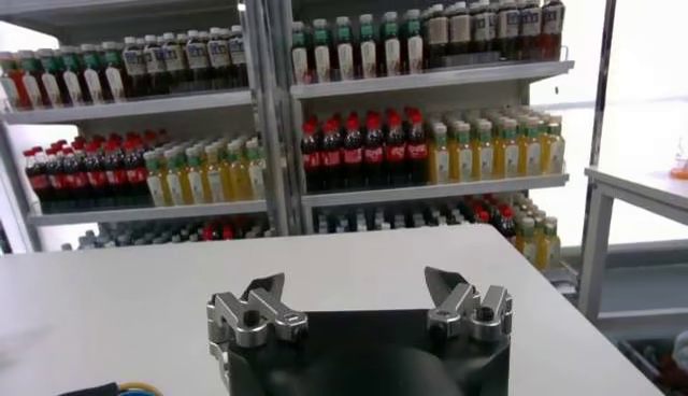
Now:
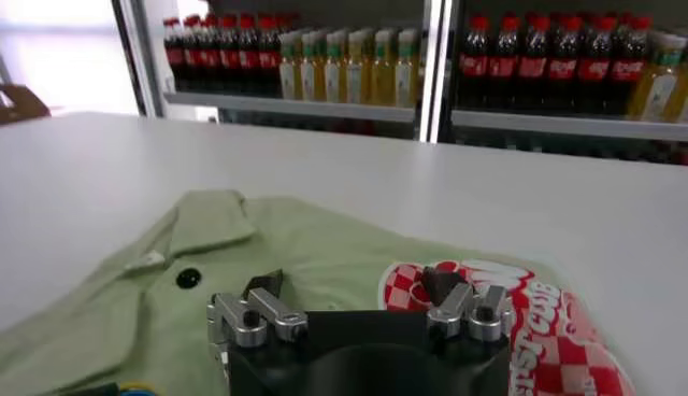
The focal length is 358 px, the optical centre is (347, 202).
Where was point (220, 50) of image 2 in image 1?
[87, 171]
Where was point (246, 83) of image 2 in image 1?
[117, 197]
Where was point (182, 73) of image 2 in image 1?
[48, 196]
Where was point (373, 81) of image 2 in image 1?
[233, 181]
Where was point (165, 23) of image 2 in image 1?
[25, 153]
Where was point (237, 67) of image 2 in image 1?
[105, 184]
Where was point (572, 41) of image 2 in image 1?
[375, 133]
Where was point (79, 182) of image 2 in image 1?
out of view
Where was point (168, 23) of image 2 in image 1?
[28, 153]
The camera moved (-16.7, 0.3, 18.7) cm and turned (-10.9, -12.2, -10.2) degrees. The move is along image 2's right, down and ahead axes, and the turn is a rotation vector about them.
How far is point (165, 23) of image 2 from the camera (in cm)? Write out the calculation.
Match in image 1: (25, 153)
Lens distortion: small
Corrected for the turn = (25, 153) rotated by (10.9, 12.2, 10.2) degrees = (147, 48)
Disparity in y = 48 - 23 = 25 px
Pixels from centre = 48 - 202 = -154 px
Depth = (focal length * move down - pixels from centre * move ahead) / disparity = (358 * 0.3 - (-154) * 18.7) / 25 = (107.4 - (-2879.8)) / 25 = 2987.2 / 25 = 119.5 cm
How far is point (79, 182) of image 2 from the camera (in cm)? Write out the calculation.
Match in image 1: out of view, so can't triangulate
Depth by eye ~ 42.1 cm
